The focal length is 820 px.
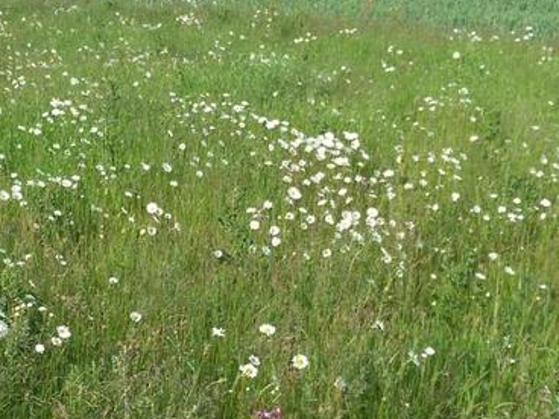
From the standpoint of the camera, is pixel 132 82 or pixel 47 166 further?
pixel 132 82

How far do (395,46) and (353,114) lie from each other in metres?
4.70

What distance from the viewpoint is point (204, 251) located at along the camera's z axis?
15.0 ft

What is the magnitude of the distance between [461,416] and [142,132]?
4272 mm

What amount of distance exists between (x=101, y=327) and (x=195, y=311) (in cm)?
44

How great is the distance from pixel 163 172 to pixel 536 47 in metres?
7.96

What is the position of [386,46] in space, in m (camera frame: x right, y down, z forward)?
(1.48, -2.27, 11.94)

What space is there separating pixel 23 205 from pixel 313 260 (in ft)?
6.20

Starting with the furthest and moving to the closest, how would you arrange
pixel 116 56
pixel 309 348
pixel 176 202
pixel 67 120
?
pixel 116 56 > pixel 67 120 > pixel 176 202 > pixel 309 348

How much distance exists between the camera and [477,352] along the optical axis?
3.57m

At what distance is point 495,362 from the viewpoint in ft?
11.5

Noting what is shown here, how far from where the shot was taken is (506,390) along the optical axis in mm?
3331

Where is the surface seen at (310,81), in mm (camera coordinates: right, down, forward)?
(319, -1379, 9121)

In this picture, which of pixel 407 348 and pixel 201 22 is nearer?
pixel 407 348

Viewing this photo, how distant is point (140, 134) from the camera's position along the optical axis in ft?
21.6

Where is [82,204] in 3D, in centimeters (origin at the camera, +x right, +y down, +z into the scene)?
(-128, -3, 527)

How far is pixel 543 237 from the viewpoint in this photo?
5.13m

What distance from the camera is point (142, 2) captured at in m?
18.4

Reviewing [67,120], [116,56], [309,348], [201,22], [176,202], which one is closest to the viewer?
[309,348]

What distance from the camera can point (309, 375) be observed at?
3.06 meters

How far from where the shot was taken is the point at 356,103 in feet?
26.9

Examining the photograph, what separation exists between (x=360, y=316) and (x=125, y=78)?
19.7 ft
